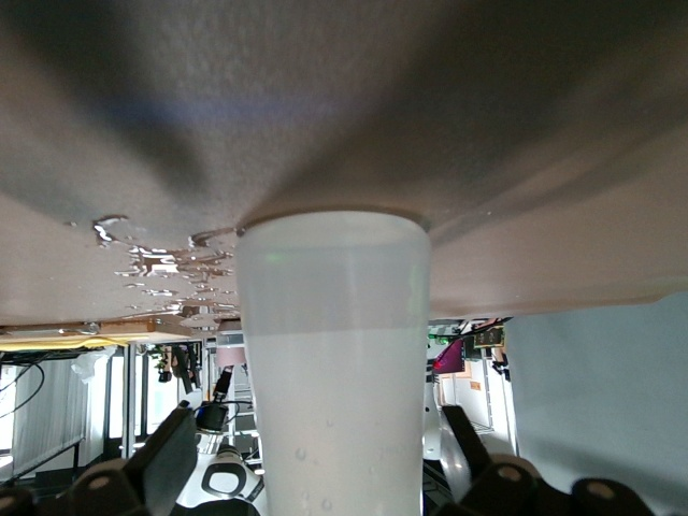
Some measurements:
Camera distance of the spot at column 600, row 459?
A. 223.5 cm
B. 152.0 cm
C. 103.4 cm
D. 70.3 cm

B

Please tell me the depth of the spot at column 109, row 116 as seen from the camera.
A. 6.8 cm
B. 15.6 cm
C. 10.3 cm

A

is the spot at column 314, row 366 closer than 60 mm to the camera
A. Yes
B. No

B

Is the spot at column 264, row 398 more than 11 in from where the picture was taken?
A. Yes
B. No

B

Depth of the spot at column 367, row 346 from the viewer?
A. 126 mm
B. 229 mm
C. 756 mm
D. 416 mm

A

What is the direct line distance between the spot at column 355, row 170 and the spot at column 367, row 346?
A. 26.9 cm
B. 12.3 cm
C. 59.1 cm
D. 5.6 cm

D

